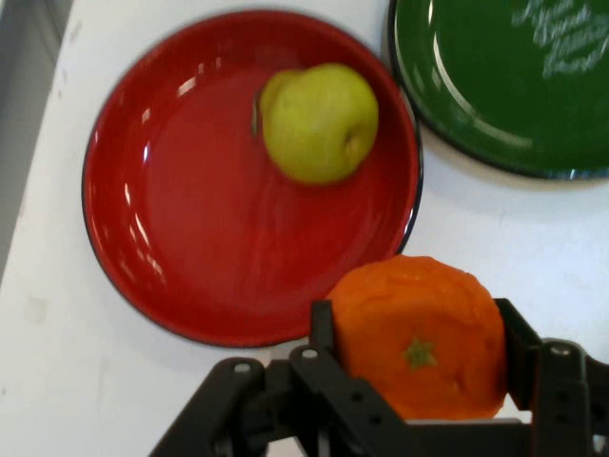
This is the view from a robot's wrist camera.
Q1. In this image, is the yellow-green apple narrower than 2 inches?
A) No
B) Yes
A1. A

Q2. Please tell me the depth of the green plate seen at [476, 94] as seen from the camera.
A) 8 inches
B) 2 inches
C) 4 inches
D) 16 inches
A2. D

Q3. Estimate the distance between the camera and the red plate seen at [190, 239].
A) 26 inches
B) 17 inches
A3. B

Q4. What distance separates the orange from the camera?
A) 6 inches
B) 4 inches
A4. A

